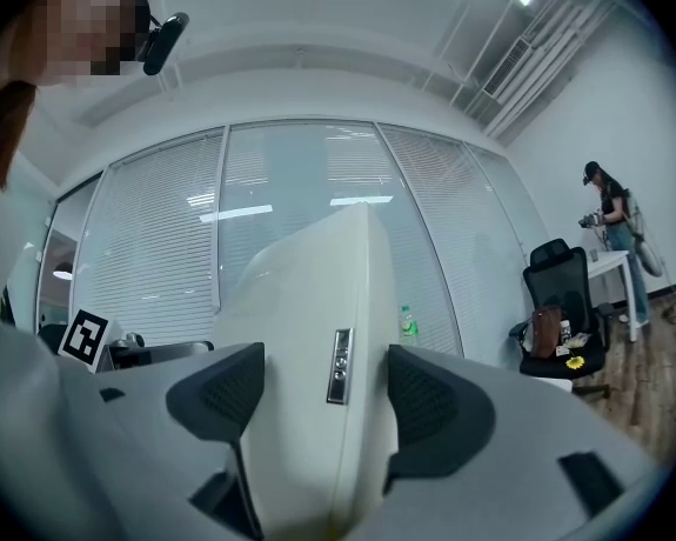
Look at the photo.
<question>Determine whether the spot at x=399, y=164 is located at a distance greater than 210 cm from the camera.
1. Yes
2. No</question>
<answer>2.</answer>
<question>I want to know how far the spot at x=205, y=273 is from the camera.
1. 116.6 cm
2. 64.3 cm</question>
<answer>2.</answer>
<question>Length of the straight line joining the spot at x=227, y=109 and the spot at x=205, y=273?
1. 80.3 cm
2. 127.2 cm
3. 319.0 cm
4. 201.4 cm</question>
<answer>2.</answer>
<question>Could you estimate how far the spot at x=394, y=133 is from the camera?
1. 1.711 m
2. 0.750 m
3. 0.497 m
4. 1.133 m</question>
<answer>4.</answer>
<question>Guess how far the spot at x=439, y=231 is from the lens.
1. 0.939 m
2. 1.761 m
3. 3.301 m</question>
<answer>1.</answer>
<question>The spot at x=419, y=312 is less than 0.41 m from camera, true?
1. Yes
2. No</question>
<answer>2.</answer>
